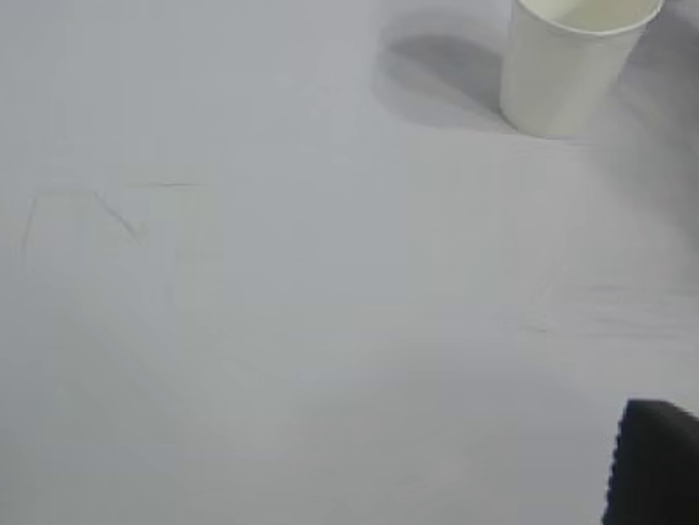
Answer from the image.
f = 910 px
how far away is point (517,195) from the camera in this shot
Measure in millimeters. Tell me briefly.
The depth of point (517,195) is 485 mm.
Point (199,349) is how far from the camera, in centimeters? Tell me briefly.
The camera sees point (199,349) at a depth of 41.8 cm.
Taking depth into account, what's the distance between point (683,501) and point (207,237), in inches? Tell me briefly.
The actual distance between point (683,501) and point (207,237) is close to 14.5 in.
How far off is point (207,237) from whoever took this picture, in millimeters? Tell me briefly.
In this image, the depth of point (207,237) is roughly 457 mm.
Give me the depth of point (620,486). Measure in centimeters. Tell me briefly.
Looking through the camera, point (620,486) is about 12.4 cm away.
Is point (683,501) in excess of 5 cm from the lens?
yes
